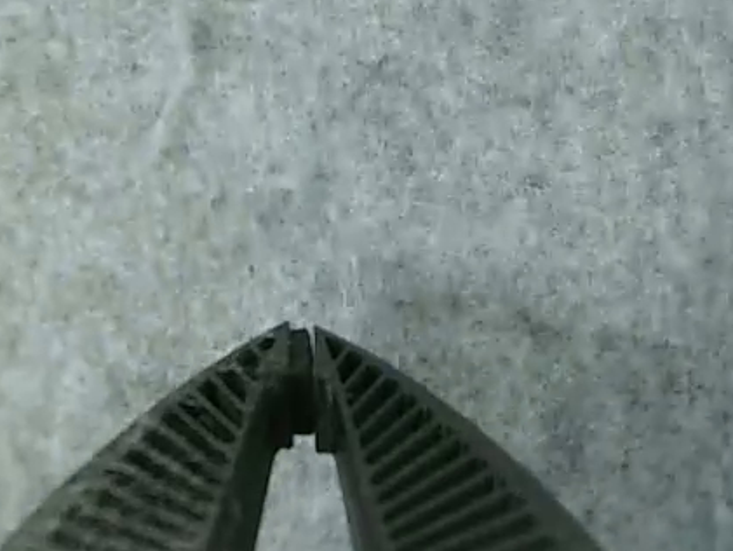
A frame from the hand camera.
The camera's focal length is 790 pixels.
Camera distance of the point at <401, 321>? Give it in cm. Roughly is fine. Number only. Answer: 15
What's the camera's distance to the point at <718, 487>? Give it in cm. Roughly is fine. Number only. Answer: 15
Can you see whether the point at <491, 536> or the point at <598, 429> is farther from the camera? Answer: point at <598, 429>
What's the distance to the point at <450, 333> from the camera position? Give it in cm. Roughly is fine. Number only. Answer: 15
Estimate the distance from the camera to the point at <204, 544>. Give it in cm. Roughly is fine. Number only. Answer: 9
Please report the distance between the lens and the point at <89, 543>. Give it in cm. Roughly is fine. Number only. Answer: 9
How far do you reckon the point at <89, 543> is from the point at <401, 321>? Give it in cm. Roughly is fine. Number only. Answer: 8
